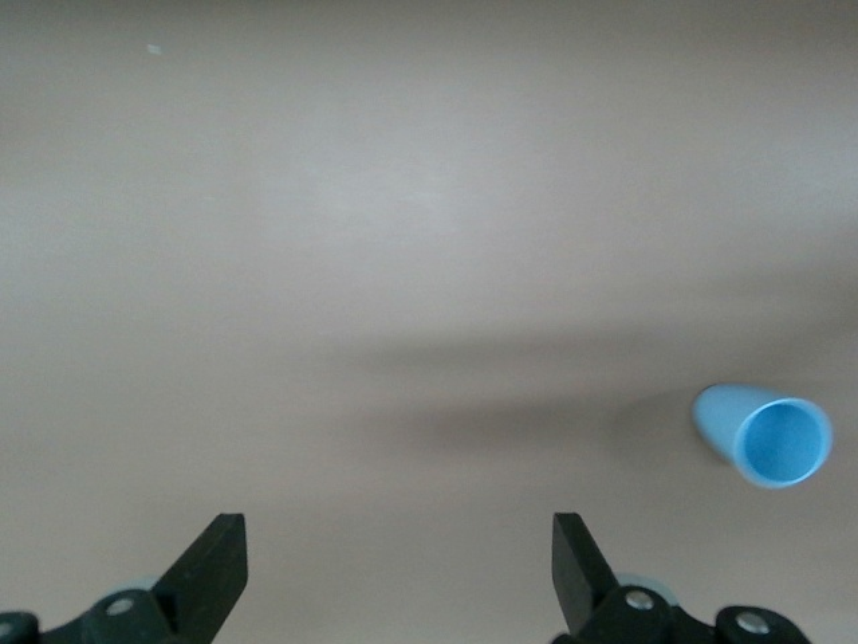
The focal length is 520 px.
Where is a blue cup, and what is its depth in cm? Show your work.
Pixel: (772, 435)
Opposite edges: (747, 478), (771, 390)
Apparent size = sqrt((771 - 747)**2 + (478 - 390)**2) = 91 px
Actual size ~ 8.5 cm
Distance from the camera = focal length * actual size / apparent size = 520 * 8.5 / 91 = 48.6 cm
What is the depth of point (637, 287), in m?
0.525
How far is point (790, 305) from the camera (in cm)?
52.7
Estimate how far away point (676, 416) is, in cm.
54.5
